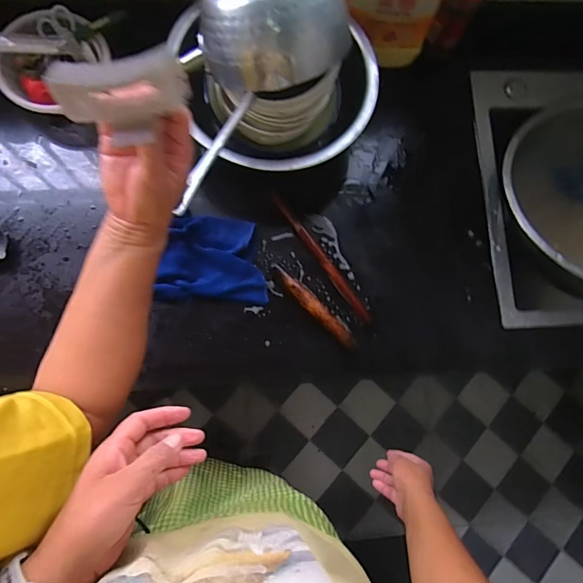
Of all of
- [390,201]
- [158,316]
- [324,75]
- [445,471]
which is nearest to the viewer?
[324,75]

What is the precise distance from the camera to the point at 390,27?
64.6cm

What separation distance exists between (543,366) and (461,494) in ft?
1.669

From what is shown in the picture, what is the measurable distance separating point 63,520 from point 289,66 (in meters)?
0.507

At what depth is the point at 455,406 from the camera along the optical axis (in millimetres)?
1366

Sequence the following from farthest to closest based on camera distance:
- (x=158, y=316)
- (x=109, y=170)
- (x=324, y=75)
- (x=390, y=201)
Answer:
1. (x=390, y=201)
2. (x=158, y=316)
3. (x=324, y=75)
4. (x=109, y=170)

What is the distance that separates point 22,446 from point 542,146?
836 mm

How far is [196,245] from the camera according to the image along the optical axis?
2.023ft

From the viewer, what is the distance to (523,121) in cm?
71.8

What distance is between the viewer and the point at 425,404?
1.370 m

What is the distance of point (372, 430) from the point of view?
4.359 ft

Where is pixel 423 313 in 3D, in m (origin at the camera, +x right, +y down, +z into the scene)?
(0.432, 0.076, 1.334)

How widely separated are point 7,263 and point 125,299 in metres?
0.348

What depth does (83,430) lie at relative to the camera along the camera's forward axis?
1.107 feet

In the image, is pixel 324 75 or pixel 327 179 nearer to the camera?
pixel 324 75

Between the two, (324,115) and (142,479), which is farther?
(324,115)

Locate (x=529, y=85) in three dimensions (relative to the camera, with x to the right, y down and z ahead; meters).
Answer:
(0.419, -0.359, 0.742)

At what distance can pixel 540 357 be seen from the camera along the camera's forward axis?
135.7cm

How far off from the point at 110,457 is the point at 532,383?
1416mm

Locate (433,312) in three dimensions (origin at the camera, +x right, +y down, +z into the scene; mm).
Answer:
(465, 70, 1335)

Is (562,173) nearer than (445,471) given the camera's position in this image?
Yes

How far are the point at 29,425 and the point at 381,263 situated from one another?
1.683 feet

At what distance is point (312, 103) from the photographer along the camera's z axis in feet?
1.808
